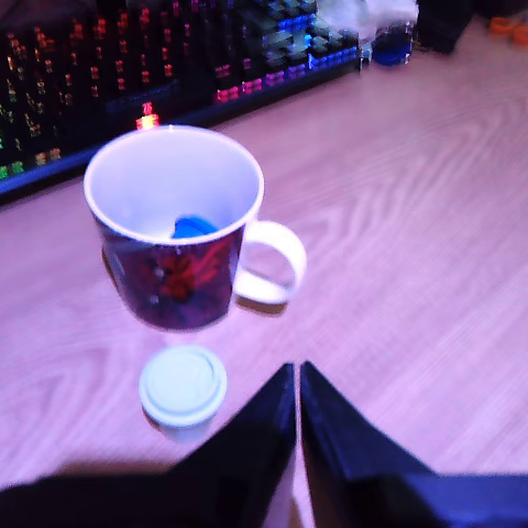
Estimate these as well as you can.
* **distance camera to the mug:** 27.5 centimetres
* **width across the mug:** 7.7 centimetres
